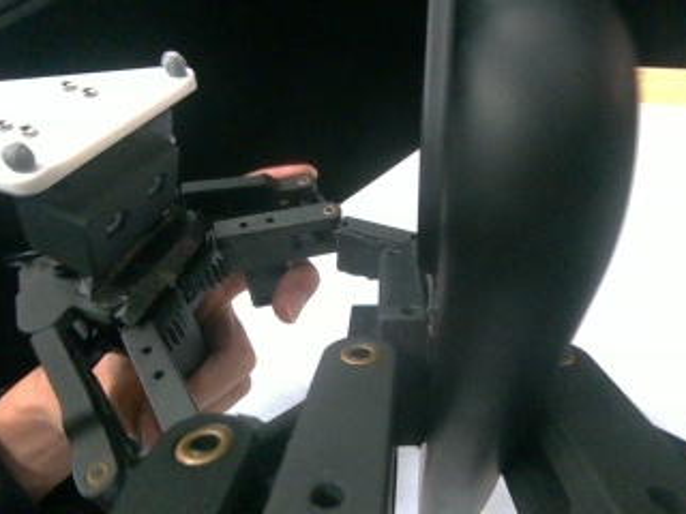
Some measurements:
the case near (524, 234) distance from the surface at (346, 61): 112.1 centimetres
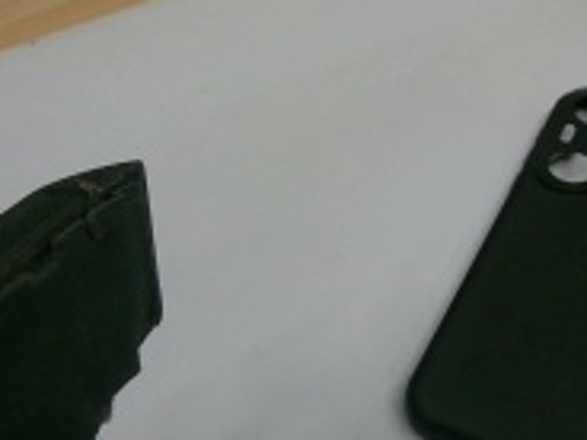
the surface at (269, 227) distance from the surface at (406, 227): 5.1 centimetres
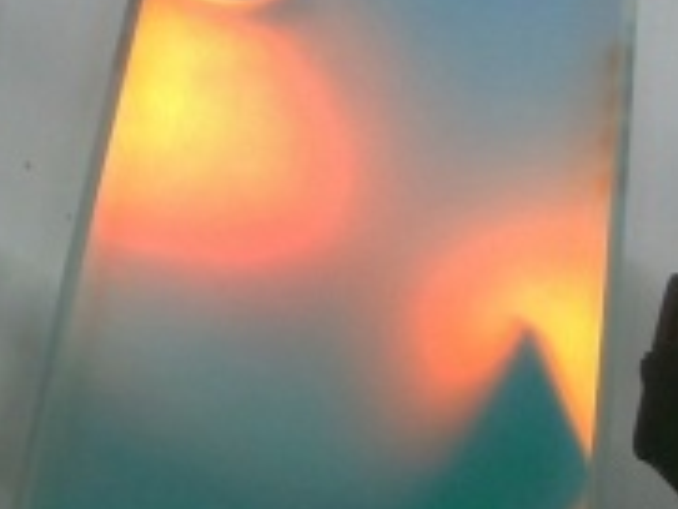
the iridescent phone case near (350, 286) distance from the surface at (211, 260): 2.1 centimetres
